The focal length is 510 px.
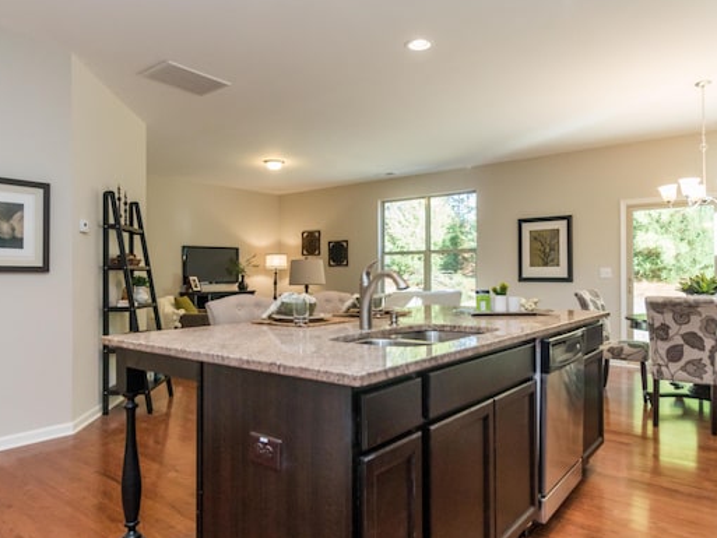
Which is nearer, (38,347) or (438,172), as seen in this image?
(38,347)

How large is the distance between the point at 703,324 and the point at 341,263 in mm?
5643

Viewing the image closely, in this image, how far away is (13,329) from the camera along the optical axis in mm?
3184

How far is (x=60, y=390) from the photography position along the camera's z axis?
3401 mm

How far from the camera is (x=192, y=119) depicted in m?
4.76

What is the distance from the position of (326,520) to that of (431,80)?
332 centimetres

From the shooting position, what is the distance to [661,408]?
396 centimetres

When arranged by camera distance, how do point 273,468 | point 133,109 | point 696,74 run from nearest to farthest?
point 273,468 → point 696,74 → point 133,109

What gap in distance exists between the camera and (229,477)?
1.46 metres

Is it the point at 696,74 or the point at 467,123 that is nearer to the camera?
the point at 696,74

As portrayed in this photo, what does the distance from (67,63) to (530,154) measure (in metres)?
4.83

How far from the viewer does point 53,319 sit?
3375mm

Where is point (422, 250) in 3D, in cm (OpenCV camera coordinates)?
(96, -27, 755)

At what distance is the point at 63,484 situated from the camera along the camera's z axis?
8.50 feet

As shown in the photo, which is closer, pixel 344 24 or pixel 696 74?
pixel 344 24

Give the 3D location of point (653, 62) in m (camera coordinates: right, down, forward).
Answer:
(2.01, -1.41, 3.41)

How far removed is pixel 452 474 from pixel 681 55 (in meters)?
3.29

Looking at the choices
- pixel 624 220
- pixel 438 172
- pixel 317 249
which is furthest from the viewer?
pixel 317 249

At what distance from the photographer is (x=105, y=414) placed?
3.86 meters

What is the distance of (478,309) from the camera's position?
281 cm

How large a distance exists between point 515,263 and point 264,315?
4768mm

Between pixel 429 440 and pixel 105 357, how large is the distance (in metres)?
3.21

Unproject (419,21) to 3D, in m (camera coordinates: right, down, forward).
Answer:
(0.35, -1.42, 2.90)
